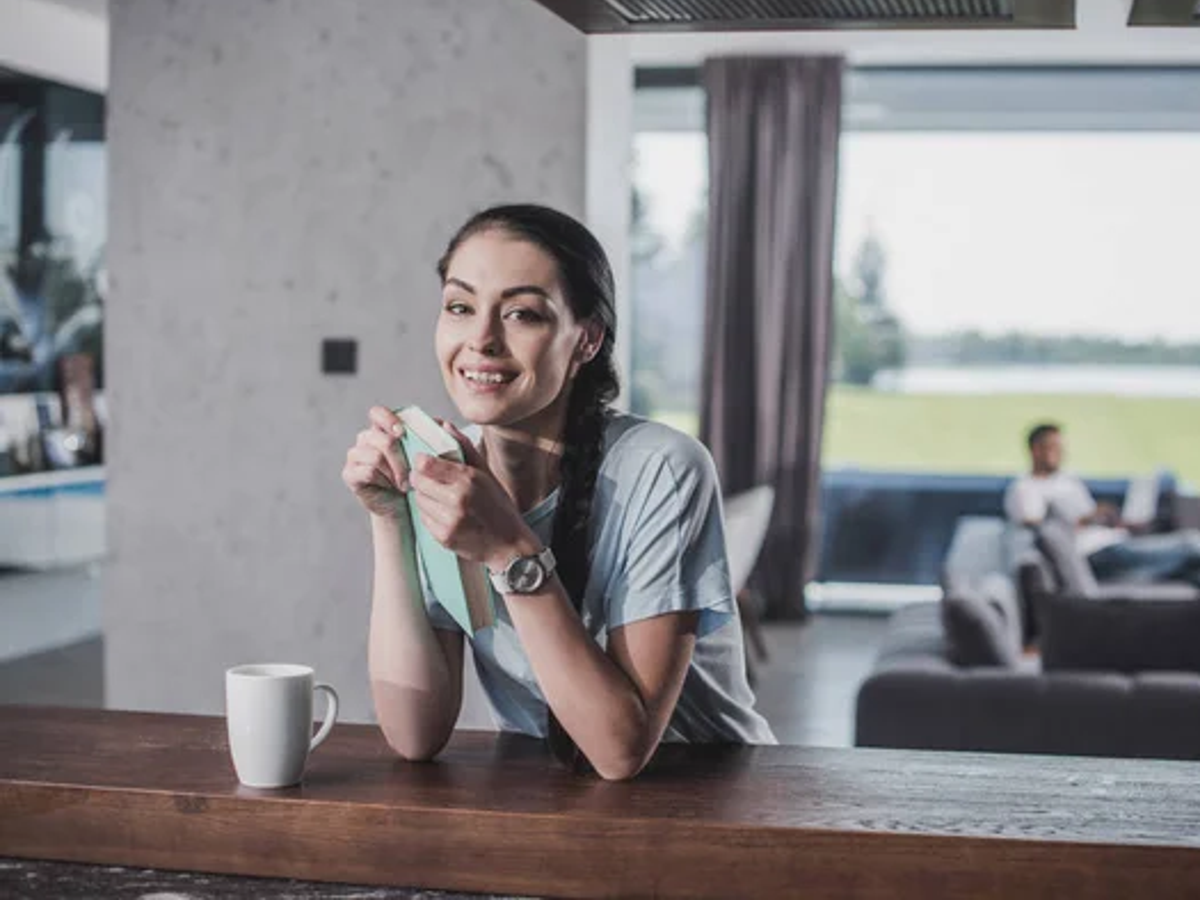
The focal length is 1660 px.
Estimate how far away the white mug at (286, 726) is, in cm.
166.2
